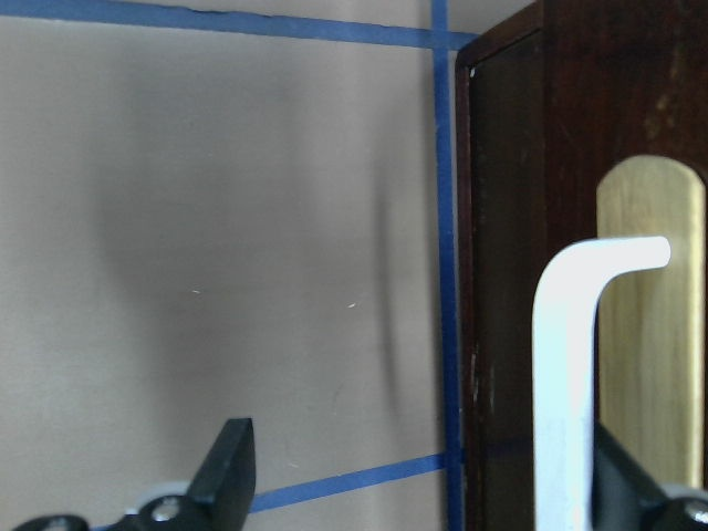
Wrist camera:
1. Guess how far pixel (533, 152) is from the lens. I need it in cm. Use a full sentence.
Pixel (533, 152) lies at roughly 23.2 cm from the camera.
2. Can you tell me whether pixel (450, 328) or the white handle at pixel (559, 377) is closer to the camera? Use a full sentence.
Pixel (450, 328) and the white handle at pixel (559, 377) differ in depth, and the closer of them is the white handle at pixel (559, 377).
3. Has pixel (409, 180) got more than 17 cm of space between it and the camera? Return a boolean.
true
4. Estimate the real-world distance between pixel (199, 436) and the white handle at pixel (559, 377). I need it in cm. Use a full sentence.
A string stretched from pixel (199, 436) to the white handle at pixel (559, 377) would measure 18.6 cm.
